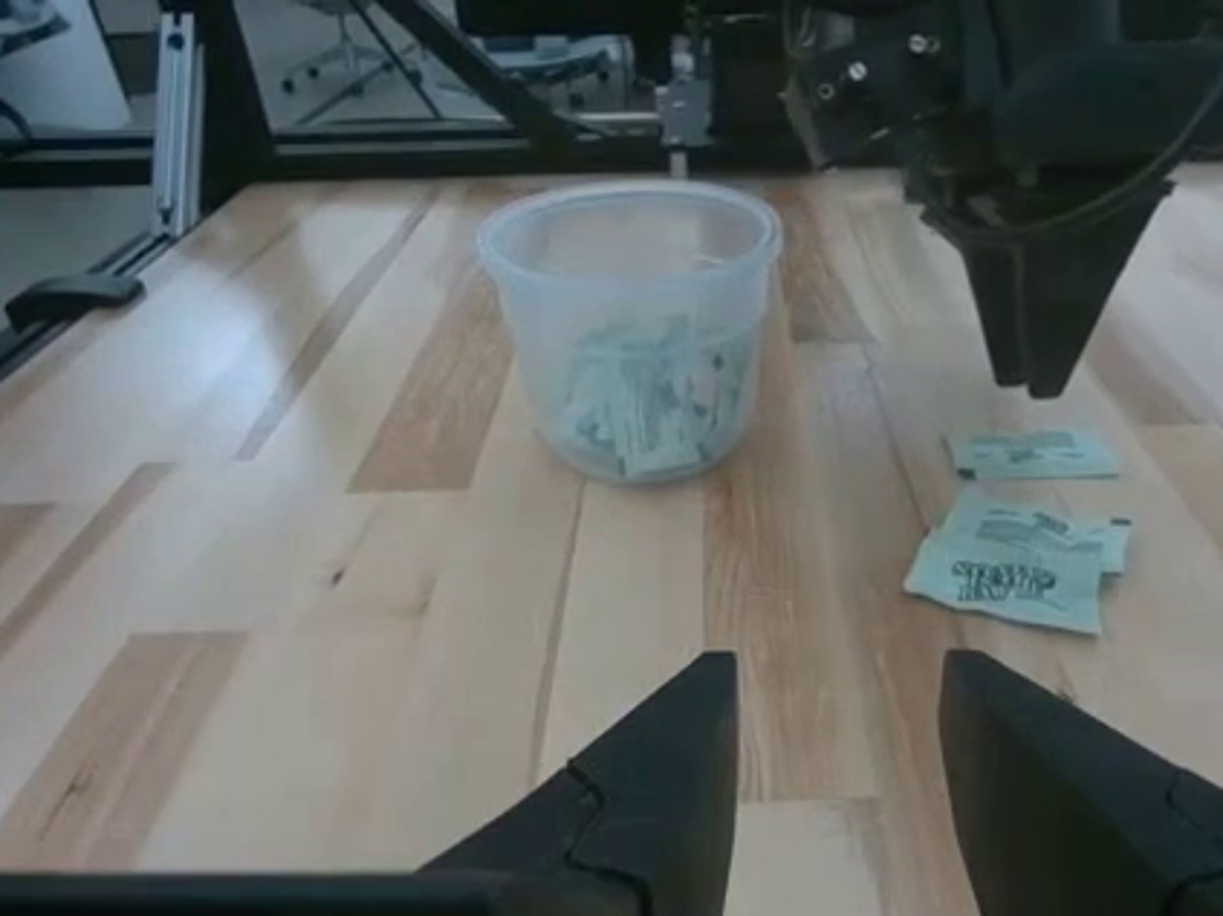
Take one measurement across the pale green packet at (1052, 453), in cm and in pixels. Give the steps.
True span ≈ 6.4 cm
Edges: (956, 458), (1112, 450)
Span in the image = √((1112 - 956)² + (458 - 450)²) = 156 px
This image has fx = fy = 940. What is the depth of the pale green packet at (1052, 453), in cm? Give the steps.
Depth = focal length · true span / span in the image = 940 · 6.4 / 156 = 38.6 cm
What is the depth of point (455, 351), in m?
0.447
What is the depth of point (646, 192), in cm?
36.0
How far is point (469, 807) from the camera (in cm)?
23.7
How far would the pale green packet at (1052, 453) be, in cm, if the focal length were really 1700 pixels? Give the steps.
Depth = focal length · true span / span in the image = 1700 · 6.4 / 156 = 69.7 cm
